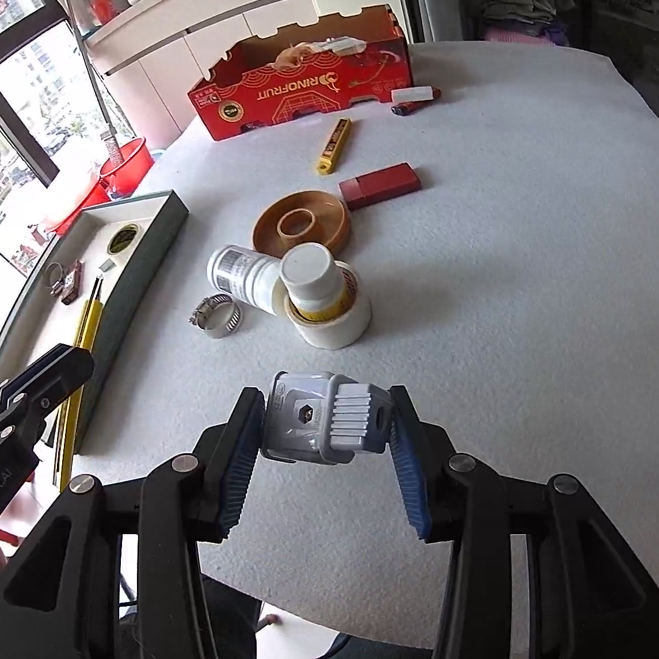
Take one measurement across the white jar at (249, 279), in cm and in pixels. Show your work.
Real size ~ 3.6 cm
Edges: (242, 301), (260, 253)
Size in the image = sqrt((260 - 242)**2 + (301 - 253)**2) = 51 px
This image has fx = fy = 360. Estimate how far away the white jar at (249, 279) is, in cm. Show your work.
Distance = focal length * real size / size in the image = 360 * 3.6 / 51 = 25.4 cm
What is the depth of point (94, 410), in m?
0.26
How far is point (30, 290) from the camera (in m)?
0.34
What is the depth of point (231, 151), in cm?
42.9
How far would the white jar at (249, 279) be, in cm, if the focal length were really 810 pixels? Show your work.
Distance = focal length * real size / size in the image = 810 * 3.6 / 51 = 57.2 cm
